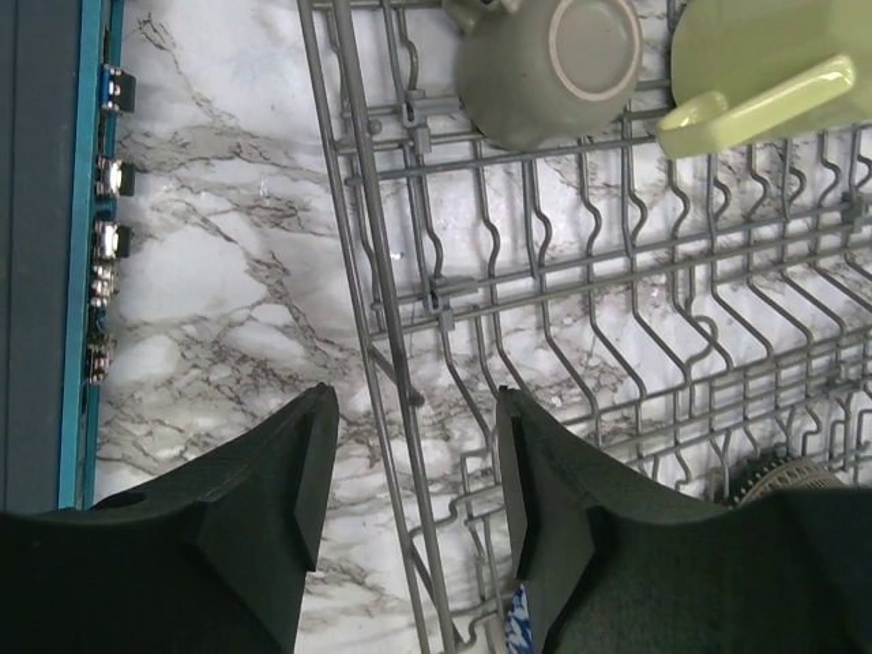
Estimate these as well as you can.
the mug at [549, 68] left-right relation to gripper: right
